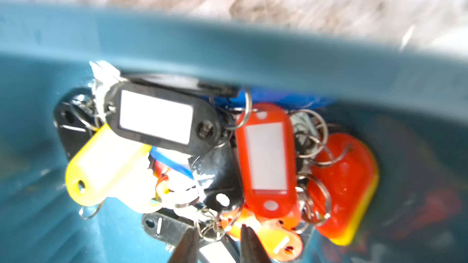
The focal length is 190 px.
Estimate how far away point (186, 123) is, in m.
0.07
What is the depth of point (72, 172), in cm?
8.4
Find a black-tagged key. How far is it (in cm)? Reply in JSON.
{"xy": [159, 117], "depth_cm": 7.3}
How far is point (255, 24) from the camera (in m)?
0.08
